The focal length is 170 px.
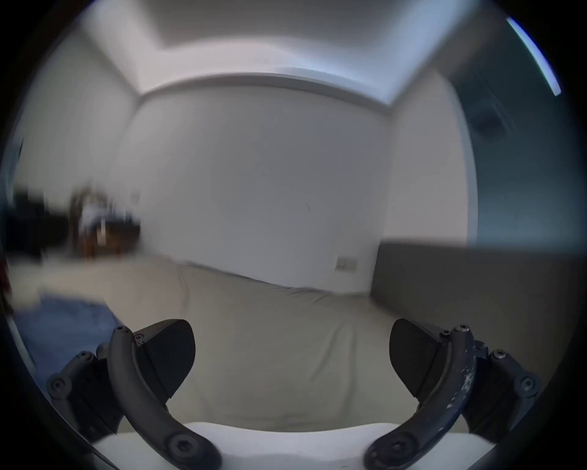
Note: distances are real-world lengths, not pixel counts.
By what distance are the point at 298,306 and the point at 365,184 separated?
1117 mm

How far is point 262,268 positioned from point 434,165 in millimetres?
1408

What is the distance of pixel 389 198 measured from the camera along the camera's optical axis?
4.147 ft

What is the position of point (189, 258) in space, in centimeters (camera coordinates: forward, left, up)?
(134.7, 91.5, -19.9)

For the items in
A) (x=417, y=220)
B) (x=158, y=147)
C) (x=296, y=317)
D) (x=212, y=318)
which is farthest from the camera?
(x=158, y=147)

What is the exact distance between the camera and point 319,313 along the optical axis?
2.709 ft

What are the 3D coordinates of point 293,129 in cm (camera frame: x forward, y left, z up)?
(133.9, 0.6, 92.1)

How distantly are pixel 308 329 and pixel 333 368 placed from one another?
0.250 metres

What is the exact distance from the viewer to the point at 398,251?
1015mm

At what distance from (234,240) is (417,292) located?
4.368ft

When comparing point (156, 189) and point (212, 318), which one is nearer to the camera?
point (212, 318)

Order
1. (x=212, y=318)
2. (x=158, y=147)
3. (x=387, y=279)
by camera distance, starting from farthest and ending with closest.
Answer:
(x=158, y=147) > (x=387, y=279) > (x=212, y=318)

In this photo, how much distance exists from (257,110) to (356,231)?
4.668 ft

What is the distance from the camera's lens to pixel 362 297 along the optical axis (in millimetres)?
1094

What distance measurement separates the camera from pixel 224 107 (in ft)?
4.301

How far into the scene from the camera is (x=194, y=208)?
133.6cm

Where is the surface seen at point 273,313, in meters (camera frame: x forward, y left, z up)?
(0.783, 0.098, -0.378)

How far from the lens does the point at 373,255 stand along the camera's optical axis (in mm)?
1373

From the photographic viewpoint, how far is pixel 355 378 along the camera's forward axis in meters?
0.365

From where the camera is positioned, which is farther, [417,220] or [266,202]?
[266,202]

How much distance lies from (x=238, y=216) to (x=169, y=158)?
972 millimetres

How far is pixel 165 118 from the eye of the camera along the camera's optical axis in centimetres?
128.5

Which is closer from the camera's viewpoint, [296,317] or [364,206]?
[296,317]
